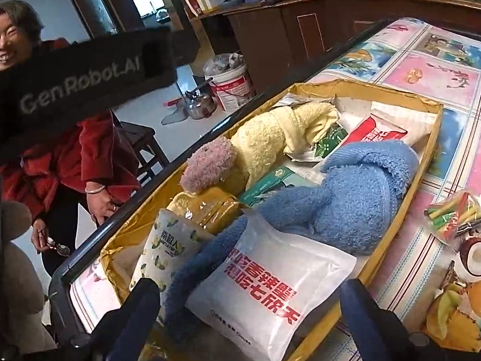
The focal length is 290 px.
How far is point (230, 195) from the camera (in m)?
0.221
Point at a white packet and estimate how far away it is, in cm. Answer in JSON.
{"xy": [274, 277], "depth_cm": 14.0}
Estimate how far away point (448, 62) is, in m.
0.331
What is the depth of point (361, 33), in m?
0.465
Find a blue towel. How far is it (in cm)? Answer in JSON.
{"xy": [349, 212], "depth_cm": 16.0}
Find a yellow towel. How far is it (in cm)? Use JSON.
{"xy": [287, 129], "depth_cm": 23.9}
